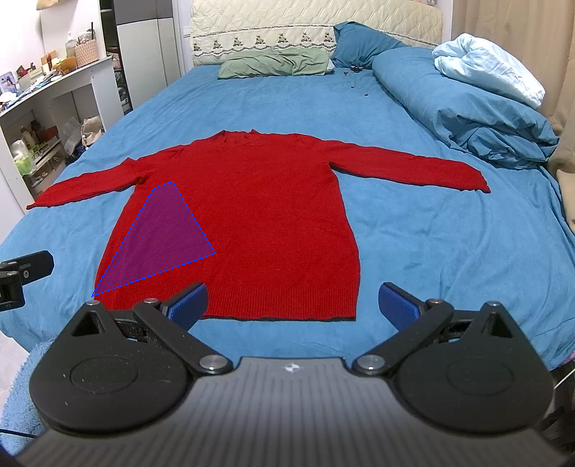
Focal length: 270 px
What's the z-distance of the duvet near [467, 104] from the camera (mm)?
Approximately 629 mm.
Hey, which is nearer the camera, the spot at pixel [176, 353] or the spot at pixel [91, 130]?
The spot at pixel [176, 353].
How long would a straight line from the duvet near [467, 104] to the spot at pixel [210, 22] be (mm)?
Approximately 1709 mm.
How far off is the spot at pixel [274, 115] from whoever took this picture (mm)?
Approximately 895 mm.
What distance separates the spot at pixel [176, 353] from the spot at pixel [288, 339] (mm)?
Approximately 273 mm.
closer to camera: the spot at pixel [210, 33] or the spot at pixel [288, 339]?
The spot at pixel [288, 339].
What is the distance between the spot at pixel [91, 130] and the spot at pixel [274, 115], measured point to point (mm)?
Approximately 896 mm.
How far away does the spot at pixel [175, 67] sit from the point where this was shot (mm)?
Approximately 1624 mm.
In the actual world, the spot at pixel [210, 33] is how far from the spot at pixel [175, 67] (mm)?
Approximately 388 mm.
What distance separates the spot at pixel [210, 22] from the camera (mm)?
Approximately 1392 mm.
